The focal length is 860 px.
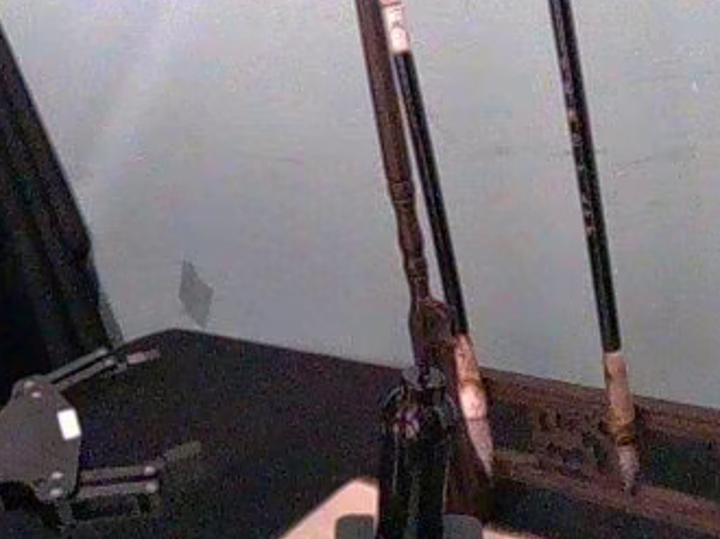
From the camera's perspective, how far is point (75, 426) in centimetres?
42.0

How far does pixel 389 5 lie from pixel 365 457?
1.084 ft

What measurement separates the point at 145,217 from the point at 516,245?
1.568ft

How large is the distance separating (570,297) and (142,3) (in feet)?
1.558

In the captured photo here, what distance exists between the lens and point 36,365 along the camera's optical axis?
1058 millimetres

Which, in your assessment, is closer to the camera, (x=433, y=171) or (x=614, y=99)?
(x=433, y=171)

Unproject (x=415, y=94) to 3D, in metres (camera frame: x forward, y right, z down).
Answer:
(0.381, 0.025, -0.077)

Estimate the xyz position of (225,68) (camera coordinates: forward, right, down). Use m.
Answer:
(0.737, -0.115, -0.172)

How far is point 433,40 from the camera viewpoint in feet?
1.885

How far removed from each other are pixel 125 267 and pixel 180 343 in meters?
0.143

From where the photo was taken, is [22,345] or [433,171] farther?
[22,345]

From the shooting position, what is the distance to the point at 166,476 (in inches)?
16.05

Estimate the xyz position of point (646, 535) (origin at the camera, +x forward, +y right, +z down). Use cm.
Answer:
(43.8, 14.7, 13.7)

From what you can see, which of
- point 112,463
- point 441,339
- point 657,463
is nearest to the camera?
point 657,463

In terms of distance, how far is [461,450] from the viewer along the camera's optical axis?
0.443 meters

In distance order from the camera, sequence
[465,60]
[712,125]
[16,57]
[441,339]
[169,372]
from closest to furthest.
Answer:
[441,339] → [712,125] → [465,60] → [169,372] → [16,57]

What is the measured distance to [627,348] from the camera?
1.838 ft

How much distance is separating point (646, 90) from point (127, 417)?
1.725 ft

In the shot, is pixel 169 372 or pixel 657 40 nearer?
pixel 657 40

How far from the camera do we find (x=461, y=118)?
58.4 centimetres

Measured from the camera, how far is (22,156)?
99.5 centimetres

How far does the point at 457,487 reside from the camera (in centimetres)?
46.2

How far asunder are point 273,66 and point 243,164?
112 millimetres
